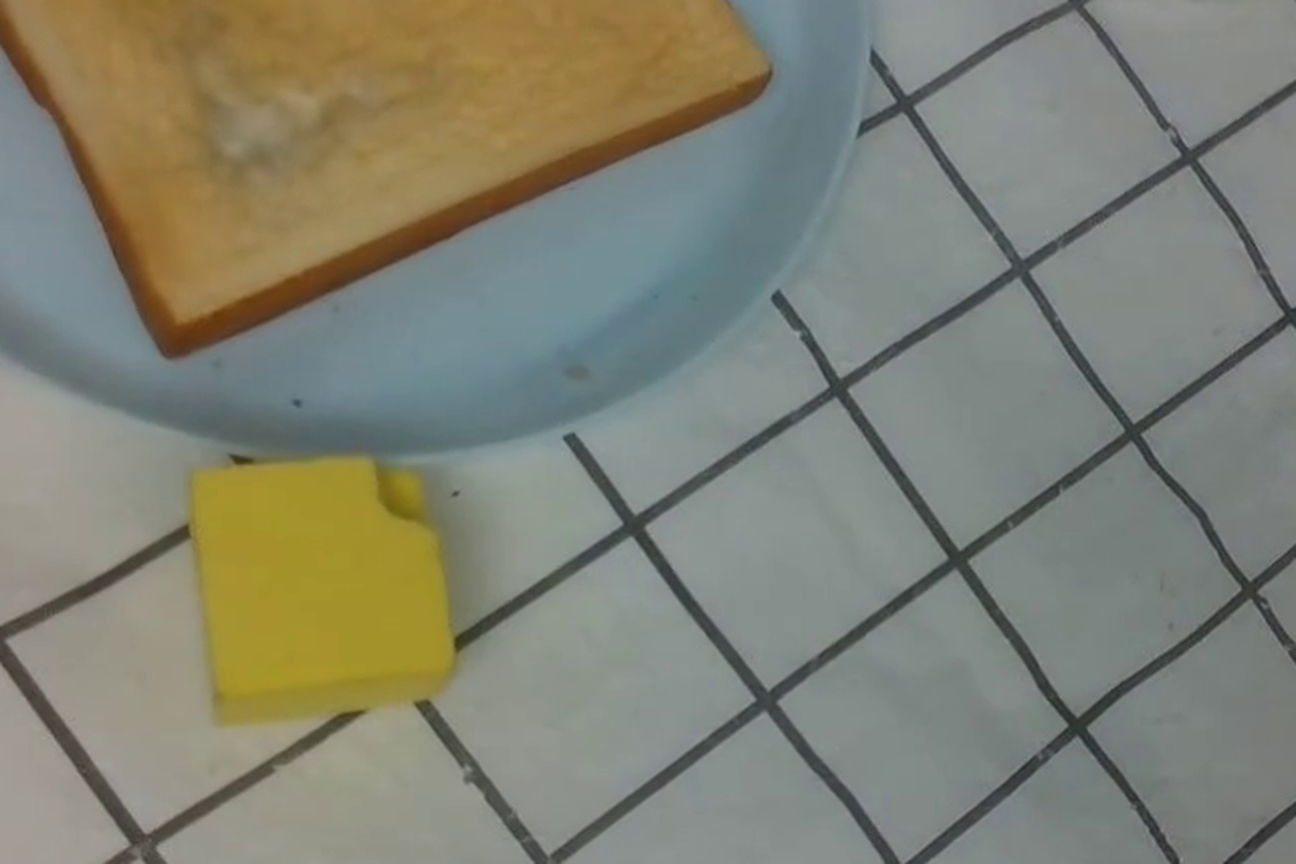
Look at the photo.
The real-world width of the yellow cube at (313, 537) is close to 4 centimeters.
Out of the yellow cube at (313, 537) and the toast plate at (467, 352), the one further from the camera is the toast plate.
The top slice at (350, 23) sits 32 centimeters from the camera.
